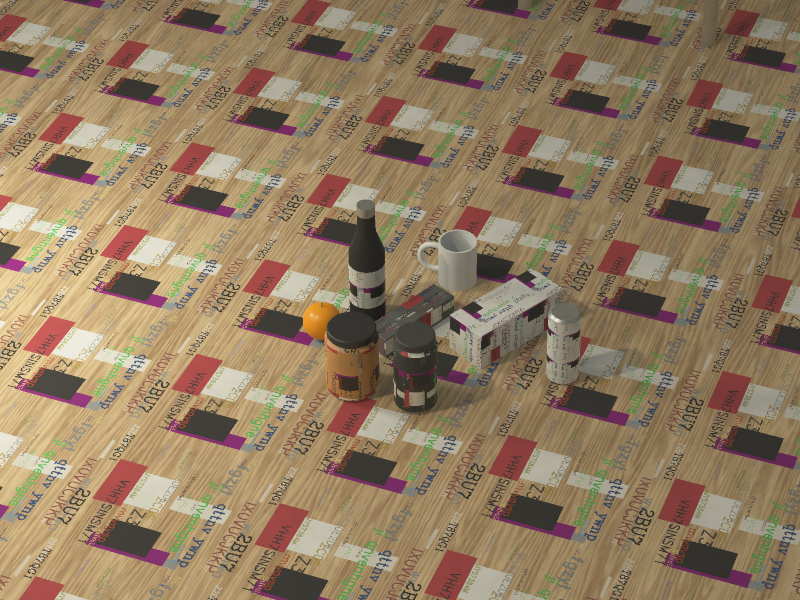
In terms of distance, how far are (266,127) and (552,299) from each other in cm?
77.7

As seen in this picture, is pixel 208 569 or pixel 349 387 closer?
pixel 208 569

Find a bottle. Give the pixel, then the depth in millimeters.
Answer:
[367, 265], 3711 millimeters

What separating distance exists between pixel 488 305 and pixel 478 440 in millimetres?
260

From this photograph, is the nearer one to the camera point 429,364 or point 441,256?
point 429,364

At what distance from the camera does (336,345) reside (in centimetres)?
358.2

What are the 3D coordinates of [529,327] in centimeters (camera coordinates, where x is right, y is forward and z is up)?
(21.3, 374.5, -4.5)

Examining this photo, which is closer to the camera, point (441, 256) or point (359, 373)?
point (359, 373)

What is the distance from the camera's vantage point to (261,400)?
3651 mm

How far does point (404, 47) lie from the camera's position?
175.69 inches

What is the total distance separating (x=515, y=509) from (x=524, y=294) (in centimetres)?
44.0

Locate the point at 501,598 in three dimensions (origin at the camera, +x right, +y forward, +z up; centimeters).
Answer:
(14.7, 330.9, -43.4)

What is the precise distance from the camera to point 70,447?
356.7 centimetres

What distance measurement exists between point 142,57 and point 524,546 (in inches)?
59.46

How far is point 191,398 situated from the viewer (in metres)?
3.66

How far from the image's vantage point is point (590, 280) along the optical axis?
12.750 ft

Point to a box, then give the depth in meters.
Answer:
[414,310], 3.765 meters

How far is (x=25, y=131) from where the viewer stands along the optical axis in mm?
4246

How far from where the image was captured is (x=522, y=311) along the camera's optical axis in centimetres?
371.1
